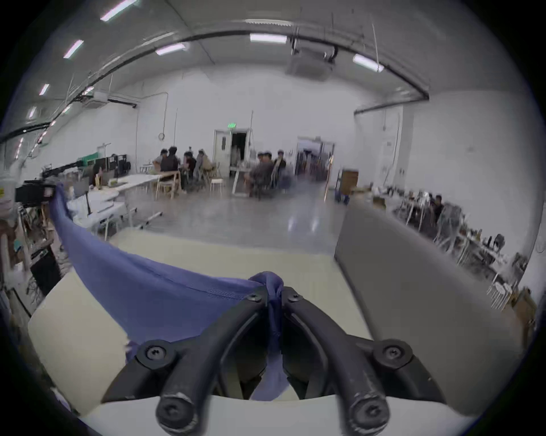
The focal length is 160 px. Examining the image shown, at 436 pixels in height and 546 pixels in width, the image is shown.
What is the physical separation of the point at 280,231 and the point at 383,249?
2122mm

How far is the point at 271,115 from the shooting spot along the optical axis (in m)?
5.71

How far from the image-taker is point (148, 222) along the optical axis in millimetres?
2269

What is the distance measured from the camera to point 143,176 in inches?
92.94

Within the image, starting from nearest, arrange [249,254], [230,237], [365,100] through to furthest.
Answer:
[249,254], [230,237], [365,100]

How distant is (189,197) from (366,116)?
7.80 metres

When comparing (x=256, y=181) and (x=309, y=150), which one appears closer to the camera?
(x=256, y=181)

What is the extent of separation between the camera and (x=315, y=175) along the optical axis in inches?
266.97

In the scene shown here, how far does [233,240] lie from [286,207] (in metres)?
2.00

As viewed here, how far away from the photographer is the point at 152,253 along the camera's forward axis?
0.95 metres

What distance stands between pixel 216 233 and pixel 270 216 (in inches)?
49.36

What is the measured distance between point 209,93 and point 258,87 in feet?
6.92

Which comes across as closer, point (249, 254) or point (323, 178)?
point (249, 254)

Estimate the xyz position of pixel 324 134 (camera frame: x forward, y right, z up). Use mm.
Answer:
(6048, 2195, 3527)

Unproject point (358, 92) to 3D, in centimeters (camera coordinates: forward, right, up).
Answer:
(510.8, 381.9, 563.4)

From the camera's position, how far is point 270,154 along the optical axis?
4.06 meters

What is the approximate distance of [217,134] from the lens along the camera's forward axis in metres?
5.89

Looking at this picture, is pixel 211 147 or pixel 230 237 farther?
pixel 211 147

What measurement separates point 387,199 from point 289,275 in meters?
3.90

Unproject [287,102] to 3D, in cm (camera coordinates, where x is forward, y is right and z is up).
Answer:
(549.2, 58.4, 473.2)

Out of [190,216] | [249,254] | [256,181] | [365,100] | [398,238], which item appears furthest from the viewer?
[365,100]

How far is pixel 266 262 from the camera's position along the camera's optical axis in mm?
1097

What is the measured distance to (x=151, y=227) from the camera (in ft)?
7.12
